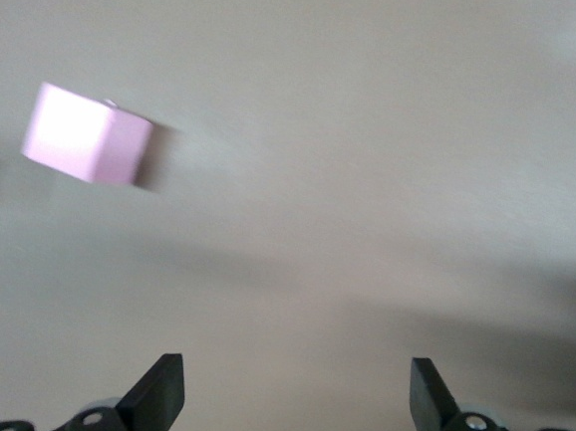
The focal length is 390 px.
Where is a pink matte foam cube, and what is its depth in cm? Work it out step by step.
Position in the image: (90, 139)
Edges: (73, 175), (98, 102)
Size in the image = √((98 − 73)² + (175 − 102)²) = 77 px
Real size ≈ 6.4 cm
Distance from the camera = focal length × real size ÷ size in the image = 390 × 6.4 ÷ 77 = 32.4 cm
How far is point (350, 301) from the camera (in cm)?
37.1
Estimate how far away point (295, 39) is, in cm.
35.3
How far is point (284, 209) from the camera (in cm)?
36.7
